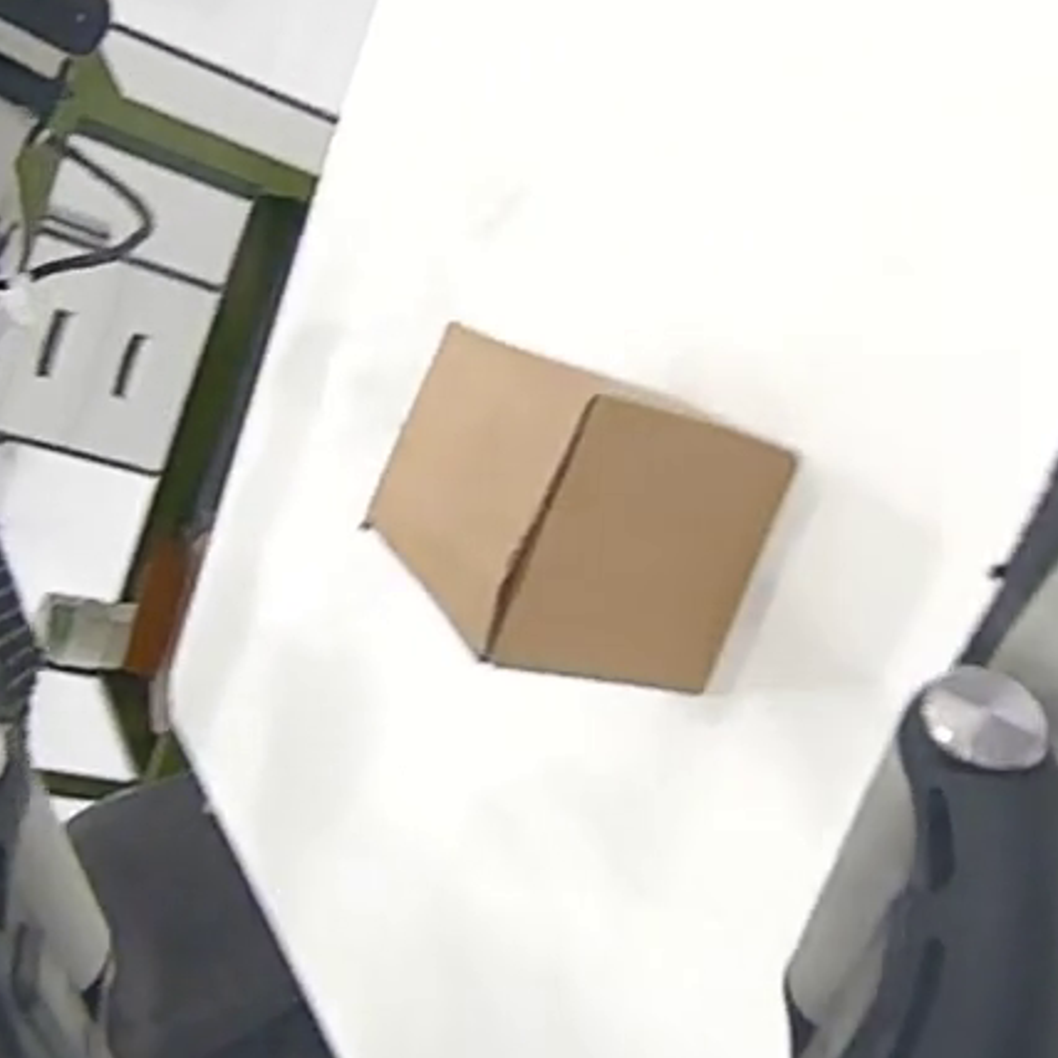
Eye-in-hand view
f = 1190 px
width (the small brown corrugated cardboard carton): 3.2 in
